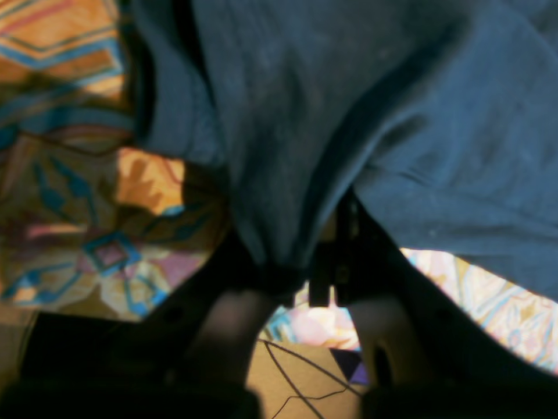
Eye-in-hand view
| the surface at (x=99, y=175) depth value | 9.9 cm |
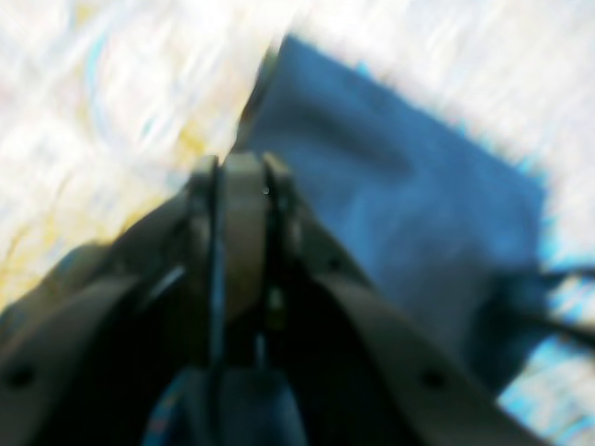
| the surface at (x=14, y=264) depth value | 16.7 cm |
